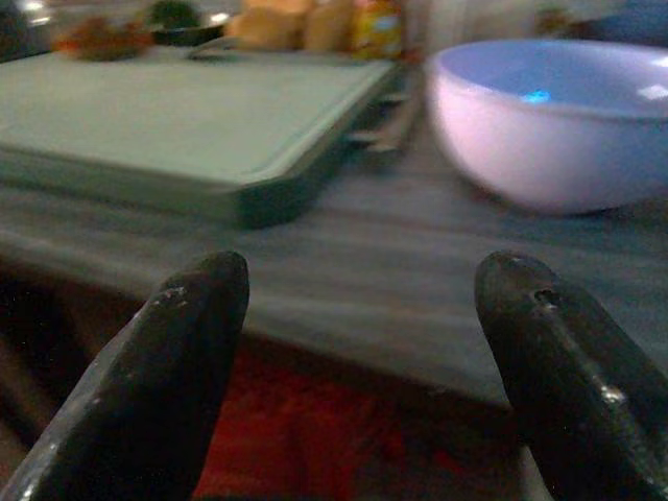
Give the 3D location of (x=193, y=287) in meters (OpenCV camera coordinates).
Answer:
(-0.025, 0.006, 0.075)

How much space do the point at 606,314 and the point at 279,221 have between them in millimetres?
160

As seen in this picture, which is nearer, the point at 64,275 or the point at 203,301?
the point at 203,301

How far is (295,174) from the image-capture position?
0.21m

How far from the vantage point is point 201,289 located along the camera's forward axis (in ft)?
0.24

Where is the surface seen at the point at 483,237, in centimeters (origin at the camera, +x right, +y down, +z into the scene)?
(6.9, -0.7, 20.0)

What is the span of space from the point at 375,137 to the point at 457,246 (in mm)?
126

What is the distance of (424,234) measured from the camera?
7.95 inches

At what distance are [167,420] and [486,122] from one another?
15.9cm

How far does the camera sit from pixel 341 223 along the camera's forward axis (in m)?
0.21

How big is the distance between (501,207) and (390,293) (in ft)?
0.30

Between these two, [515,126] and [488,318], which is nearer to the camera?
[488,318]

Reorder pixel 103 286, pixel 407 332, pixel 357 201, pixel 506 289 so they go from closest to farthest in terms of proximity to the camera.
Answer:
pixel 506 289
pixel 407 332
pixel 103 286
pixel 357 201

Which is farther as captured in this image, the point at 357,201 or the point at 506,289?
the point at 357,201

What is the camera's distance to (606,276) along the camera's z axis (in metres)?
0.18

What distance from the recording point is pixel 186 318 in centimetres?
6.7

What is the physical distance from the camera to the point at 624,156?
6.29 inches

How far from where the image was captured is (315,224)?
0.21 m

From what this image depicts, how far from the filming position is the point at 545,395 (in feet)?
0.22

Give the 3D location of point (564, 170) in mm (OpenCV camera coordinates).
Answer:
(92, -33, 171)

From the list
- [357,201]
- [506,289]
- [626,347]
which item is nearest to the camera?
[626,347]

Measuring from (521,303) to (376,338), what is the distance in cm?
8.1

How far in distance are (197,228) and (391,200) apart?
0.10 metres
